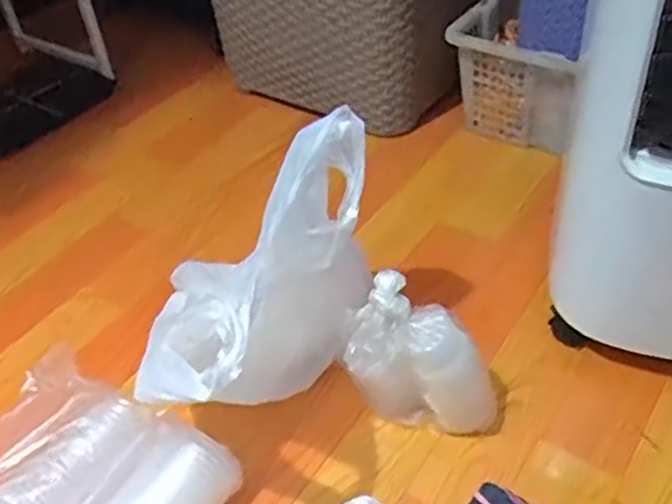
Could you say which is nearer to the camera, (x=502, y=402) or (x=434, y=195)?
(x=502, y=402)

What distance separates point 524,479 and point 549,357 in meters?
0.16

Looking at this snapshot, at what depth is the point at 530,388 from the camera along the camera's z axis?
731 mm

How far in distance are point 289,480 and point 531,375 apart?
276 millimetres

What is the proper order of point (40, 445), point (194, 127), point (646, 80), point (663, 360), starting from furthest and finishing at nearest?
point (194, 127)
point (663, 360)
point (40, 445)
point (646, 80)

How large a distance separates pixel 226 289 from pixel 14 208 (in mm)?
672

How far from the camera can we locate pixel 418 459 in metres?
0.69

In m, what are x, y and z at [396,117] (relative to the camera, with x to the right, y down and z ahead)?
(0.089, -0.197, 1.047)

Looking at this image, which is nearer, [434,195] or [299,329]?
[299,329]

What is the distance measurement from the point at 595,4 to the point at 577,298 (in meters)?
0.34

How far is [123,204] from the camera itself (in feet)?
3.45

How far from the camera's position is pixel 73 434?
0.62 meters

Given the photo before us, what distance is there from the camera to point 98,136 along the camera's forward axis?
1.20 metres

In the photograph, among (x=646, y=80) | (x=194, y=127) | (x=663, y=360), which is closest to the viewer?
(x=646, y=80)

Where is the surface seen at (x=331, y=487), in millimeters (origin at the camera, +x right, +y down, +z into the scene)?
(-5, 218, 661)

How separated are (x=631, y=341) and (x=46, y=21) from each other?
40.52 inches

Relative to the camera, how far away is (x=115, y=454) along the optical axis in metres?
0.63

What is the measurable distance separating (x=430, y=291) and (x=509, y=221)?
12.74 inches

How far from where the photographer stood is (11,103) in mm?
1210

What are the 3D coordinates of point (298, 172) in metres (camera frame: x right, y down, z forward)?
(-0.031, -0.067, 0.599)

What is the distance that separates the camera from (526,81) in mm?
935

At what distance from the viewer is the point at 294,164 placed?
0.61 m

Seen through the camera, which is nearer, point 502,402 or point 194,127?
point 502,402
